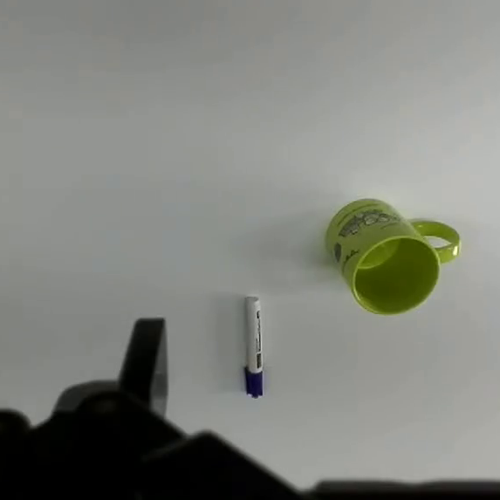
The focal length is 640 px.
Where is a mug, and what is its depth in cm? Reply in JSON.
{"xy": [359, 227], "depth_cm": 62.6}
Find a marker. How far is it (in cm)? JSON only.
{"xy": [255, 346], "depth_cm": 72.3}
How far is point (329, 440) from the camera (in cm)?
81.8
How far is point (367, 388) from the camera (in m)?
0.787
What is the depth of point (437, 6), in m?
0.586
